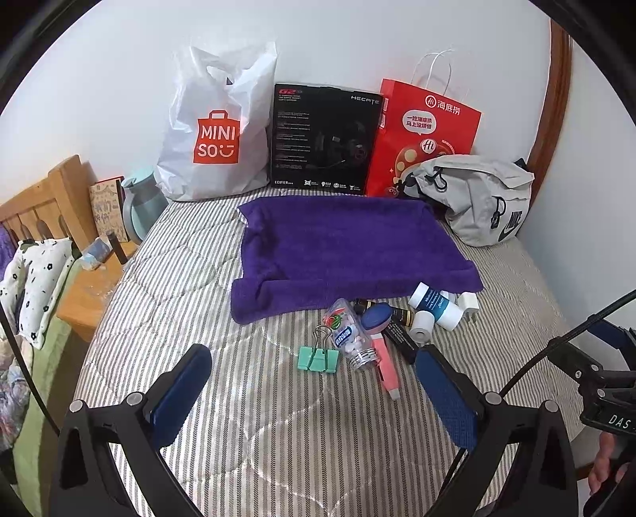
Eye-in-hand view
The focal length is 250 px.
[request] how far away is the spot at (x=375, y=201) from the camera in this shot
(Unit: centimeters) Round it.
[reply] Approximately 45 cm.
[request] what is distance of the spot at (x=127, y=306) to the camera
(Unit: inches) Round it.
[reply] Approximately 11 in.
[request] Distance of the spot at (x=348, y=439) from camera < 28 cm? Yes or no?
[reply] Yes.
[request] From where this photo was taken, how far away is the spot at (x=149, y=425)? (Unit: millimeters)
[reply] Approximately 53 mm.
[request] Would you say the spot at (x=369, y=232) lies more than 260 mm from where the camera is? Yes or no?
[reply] Yes.
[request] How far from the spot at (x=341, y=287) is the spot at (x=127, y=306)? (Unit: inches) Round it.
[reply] Approximately 12 in.
